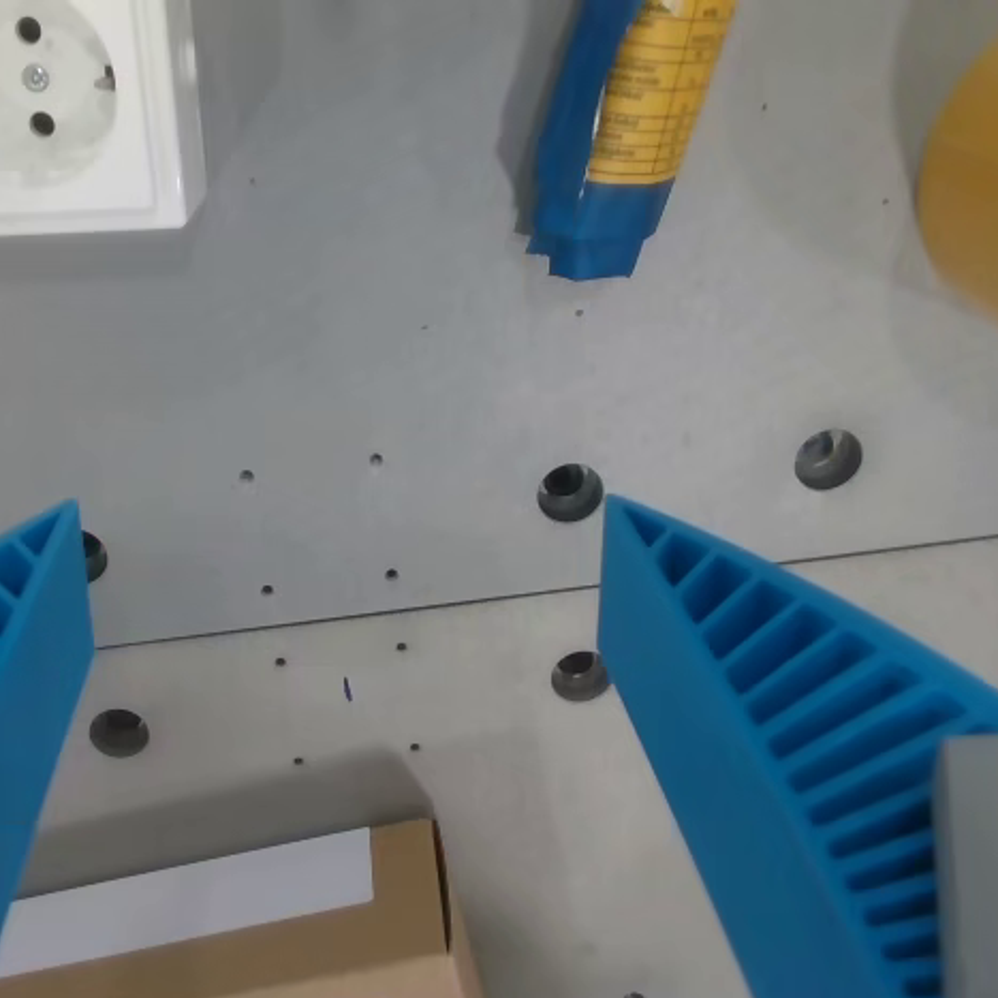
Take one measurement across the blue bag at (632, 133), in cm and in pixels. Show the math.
Actual size ≈ 3.3 cm
Edge pixels: (546, 105), (684, 151)
Apparent size = √((684 - 546)² + (151 - 105)²) = 145 px
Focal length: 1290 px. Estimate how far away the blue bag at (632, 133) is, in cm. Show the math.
Depth = focal length · actual size / apparent size = 1290 · 3.3 / 145 = 29.4 cm
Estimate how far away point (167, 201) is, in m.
0.277
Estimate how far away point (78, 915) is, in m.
0.398
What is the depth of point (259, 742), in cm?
39.7
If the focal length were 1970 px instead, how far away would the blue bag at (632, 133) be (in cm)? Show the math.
Depth = focal length · actual size / apparent size = 1970 · 3.3 / 145 = 44.8 cm
